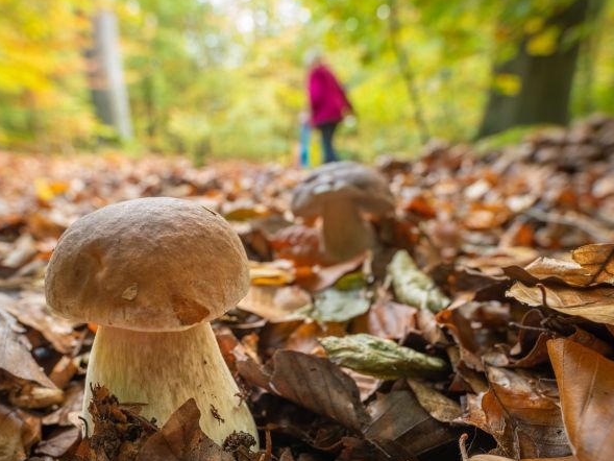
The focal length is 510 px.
Q: In three-dimensional space, how far apart are the spot at 322,404 and the white mushroom stem at 169,377? (in centimeters)
A: I get 7.6 cm.
Q: The dry brown leaf at 609,433 from the spot at 360,452, distance? (in centimeters)
A: Roughly 10.3 cm in a straight line.
Q: Give the depth of the spot at 512,401 relative to the camera. (in centimeters)
A: I'd say 21.3 cm.
Q: Please report the distance between the lens and the dry brown leaf at 609,433. (in centimeters)
A: Estimated at 16.5 cm.
Q: Tell me the distance from the viewpoint to the white mushroom stem at 169,377. (in centimeters)
A: Roughly 23.2 cm.
Q: Distance of the spot at 360,452 from the lens? (in centimeters)
A: Roughly 23.3 cm from the viewpoint.
